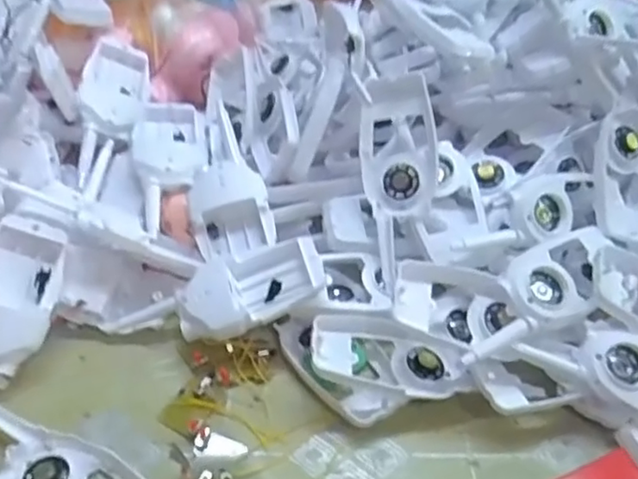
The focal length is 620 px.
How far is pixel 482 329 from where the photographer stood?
43.4 cm

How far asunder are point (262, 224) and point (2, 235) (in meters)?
0.192

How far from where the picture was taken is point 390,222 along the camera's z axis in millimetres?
483

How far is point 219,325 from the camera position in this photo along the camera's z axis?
1.434 feet

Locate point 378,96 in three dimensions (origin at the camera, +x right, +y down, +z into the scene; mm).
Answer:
(47, -113, 500)

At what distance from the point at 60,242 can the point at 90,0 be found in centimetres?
30.1

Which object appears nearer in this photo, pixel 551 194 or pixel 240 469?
pixel 240 469

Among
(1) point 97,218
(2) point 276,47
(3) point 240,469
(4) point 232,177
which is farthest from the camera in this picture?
(2) point 276,47

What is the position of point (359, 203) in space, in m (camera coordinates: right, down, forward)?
(0.033, -0.029, 0.515)

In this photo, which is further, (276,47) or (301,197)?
(276,47)

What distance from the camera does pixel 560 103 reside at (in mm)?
549

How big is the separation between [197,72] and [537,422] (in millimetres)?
458

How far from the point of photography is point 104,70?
612mm

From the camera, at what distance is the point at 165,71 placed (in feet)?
2.108

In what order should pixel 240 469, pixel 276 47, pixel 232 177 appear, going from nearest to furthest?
pixel 240 469 → pixel 232 177 → pixel 276 47

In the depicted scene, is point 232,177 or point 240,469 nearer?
point 240,469

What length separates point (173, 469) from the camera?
1.315 feet

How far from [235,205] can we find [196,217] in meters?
0.033

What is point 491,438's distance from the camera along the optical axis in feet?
1.395

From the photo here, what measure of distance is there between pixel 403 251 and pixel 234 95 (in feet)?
0.787

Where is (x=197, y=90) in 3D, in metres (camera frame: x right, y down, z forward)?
(-0.124, -0.153, 0.649)

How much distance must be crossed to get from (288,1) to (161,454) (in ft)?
1.838

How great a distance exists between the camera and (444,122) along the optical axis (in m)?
0.565
